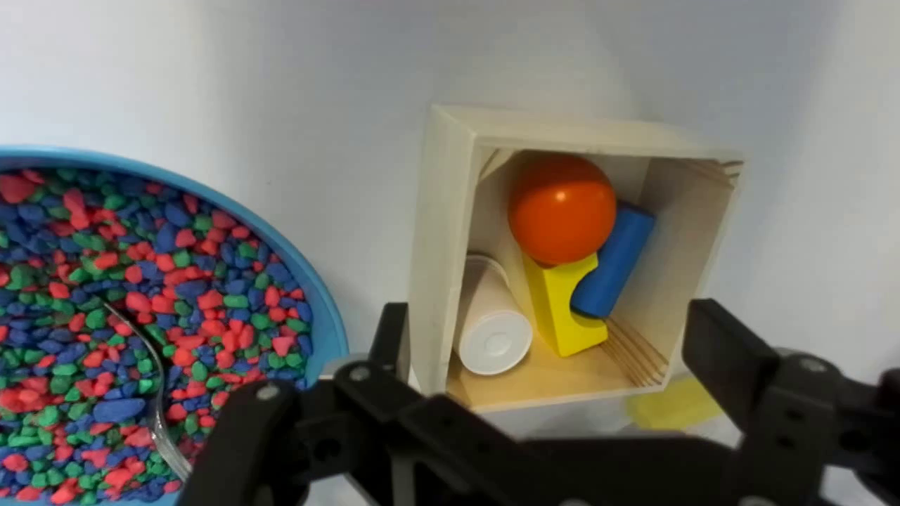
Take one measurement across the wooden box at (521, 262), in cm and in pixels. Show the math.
Real span ≈ 14.1 cm
Edges: (413, 253), (704, 278)
Span in pixels = sqrt((704 - 413)^2 + (278 - 253)^2) = 292 px
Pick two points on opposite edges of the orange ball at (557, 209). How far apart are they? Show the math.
Real span ≈ 4.9 cm
Edges: (510, 201), (614, 219)
Span in pixels = sqrt((614 - 510)^2 + (219 - 201)^2) = 106 px
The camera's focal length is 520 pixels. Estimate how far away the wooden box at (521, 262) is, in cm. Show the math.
Depth = focal length * real span / span in pixels = 520 * 14.1 / 292 = 25.1 cm
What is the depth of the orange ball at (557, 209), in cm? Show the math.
Depth = focal length * real span / span in pixels = 520 * 4.9 / 106 = 24.0 cm
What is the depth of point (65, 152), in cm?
14.4
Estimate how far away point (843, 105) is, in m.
0.31
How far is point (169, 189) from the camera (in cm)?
18.2
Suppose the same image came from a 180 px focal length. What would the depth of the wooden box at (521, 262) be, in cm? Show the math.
Depth = focal length * real span / span in pixels = 180 * 14.1 / 292 = 8.7 cm
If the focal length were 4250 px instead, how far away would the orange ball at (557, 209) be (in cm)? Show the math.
Depth = focal length * real span / span in pixels = 4250 * 4.9 / 106 = 196.5 cm
